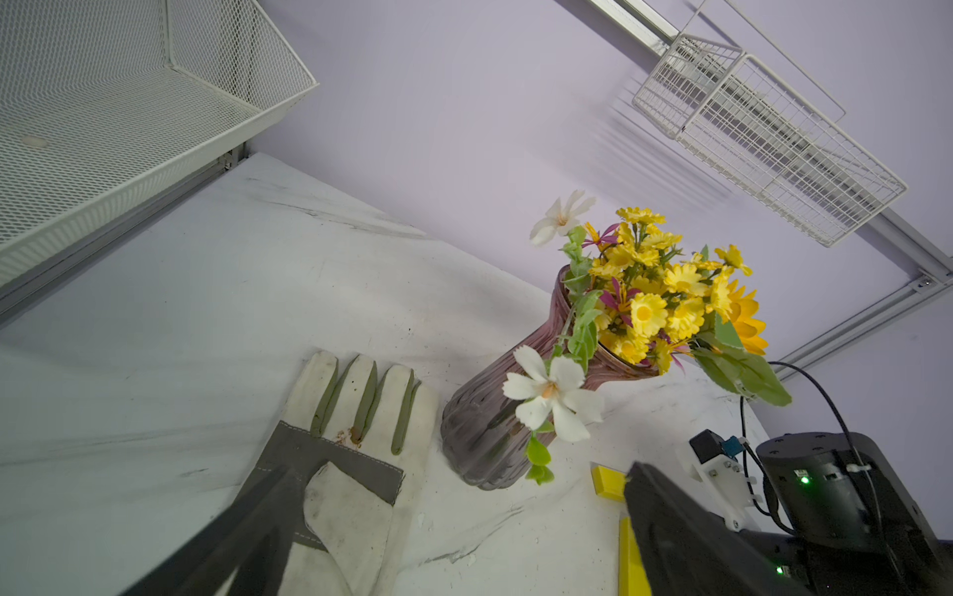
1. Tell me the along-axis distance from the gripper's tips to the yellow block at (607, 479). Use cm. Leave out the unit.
21.4
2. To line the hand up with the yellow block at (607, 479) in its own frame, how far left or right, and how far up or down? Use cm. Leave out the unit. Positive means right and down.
17.3, 29.4
